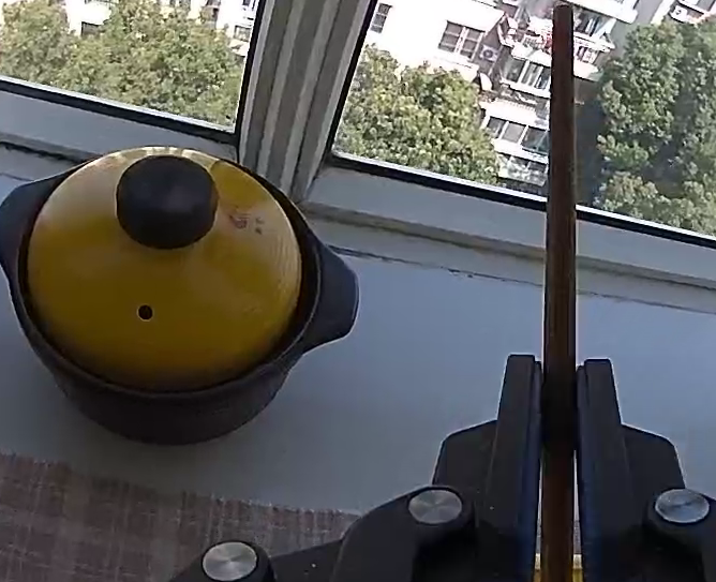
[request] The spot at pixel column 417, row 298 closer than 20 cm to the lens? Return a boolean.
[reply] false
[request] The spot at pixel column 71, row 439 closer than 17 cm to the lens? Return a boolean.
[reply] false
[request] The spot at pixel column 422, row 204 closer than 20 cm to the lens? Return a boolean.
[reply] false
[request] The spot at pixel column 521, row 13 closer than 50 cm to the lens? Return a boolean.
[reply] true
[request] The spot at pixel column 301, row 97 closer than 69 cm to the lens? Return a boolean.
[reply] true
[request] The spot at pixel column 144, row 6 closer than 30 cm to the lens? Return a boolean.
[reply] false
